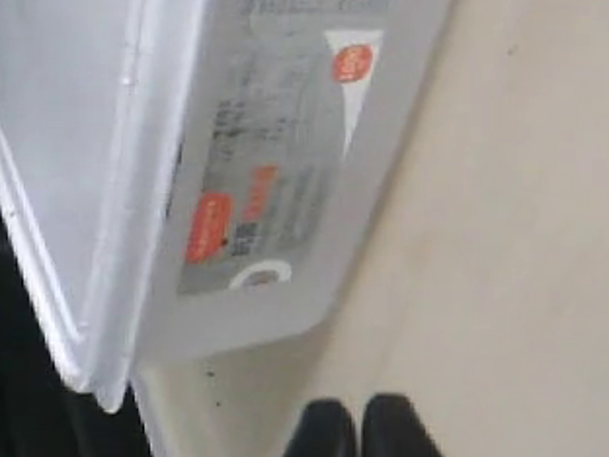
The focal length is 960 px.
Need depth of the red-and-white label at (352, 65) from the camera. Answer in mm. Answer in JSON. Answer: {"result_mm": 183}
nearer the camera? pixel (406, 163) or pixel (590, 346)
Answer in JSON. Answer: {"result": "pixel (590, 346)"}
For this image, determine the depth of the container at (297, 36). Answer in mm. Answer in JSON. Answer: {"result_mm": 172}
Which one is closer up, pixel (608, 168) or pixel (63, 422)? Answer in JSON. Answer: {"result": "pixel (608, 168)"}
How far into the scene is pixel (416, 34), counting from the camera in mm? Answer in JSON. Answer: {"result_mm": 185}
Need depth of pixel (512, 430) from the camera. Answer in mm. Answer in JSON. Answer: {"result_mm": 182}
